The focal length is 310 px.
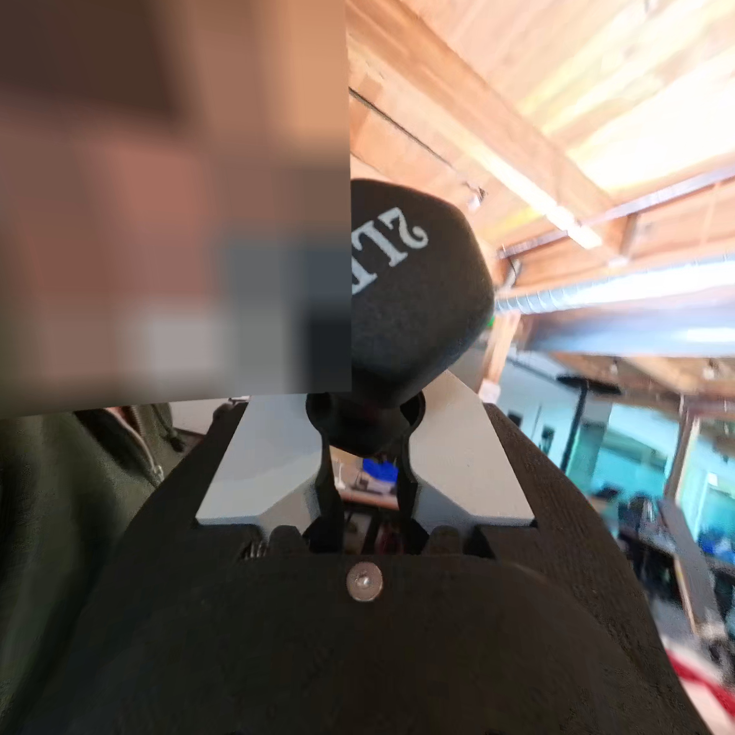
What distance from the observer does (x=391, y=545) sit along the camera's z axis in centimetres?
244.4

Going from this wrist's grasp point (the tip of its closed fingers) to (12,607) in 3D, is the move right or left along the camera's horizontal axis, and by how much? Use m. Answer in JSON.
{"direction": "left", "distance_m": 0.199}

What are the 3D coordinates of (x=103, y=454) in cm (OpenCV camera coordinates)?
(-24.2, 8.0, 28.4)

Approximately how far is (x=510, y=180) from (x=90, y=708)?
2.77 m

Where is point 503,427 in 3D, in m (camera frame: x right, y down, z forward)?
(0.038, 0.017, 0.085)

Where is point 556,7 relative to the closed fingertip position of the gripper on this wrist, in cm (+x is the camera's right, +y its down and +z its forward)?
(95.4, -180.7, 140.6)

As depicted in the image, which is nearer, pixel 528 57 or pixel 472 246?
pixel 472 246

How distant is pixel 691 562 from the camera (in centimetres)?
123.7

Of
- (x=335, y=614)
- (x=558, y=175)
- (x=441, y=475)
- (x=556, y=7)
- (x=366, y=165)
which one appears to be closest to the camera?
(x=335, y=614)

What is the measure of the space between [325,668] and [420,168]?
3451 millimetres

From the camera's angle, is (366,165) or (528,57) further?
(366,165)

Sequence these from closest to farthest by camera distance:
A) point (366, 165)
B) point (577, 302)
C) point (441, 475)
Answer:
point (441, 475) → point (577, 302) → point (366, 165)

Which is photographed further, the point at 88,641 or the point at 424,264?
the point at 424,264

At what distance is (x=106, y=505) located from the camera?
25.8cm

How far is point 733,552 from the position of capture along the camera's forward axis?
415.5cm

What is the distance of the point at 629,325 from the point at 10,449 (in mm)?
3556

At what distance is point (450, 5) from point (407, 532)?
10.784 ft

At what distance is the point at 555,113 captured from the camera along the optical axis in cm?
203.5

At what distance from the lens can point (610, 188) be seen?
2.43 metres

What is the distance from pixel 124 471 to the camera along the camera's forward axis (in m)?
0.30

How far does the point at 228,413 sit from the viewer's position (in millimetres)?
90

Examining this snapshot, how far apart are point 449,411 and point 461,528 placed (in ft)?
0.11

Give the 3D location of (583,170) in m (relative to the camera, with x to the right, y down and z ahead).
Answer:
(1.645, -1.505, 2.352)

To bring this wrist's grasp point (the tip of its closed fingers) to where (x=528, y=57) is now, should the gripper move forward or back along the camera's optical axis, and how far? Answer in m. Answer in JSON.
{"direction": "forward", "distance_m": 1.641}

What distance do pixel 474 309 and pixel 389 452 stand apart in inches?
3.18

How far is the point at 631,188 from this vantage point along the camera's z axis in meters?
2.36

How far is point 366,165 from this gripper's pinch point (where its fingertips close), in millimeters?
3496
